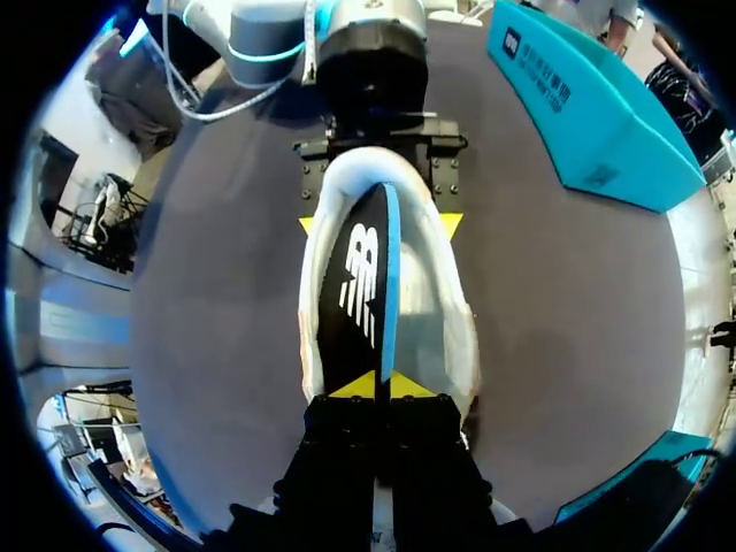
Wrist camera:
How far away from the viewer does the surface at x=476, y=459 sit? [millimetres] 170
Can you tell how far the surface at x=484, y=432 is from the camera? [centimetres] 17.5
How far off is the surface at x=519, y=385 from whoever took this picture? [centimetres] 18.2
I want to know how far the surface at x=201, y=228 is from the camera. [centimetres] 23.6
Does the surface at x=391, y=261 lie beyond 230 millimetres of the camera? no
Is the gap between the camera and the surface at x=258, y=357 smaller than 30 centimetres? yes
